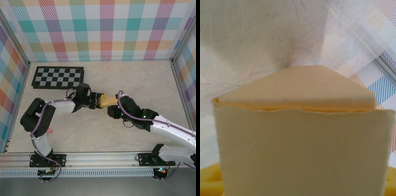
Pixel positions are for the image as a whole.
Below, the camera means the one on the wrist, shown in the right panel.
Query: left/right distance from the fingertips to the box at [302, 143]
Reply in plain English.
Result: The sideways correction needed to align the end effector with the box at [302, 143] is 0.1 cm right.
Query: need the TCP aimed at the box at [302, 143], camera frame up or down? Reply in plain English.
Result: Aiming the end effector at the box at [302, 143] requires, in the camera image, a move up.
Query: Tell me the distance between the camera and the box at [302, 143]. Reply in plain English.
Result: From the lens, the box at [302, 143] is about 4.9 cm away.
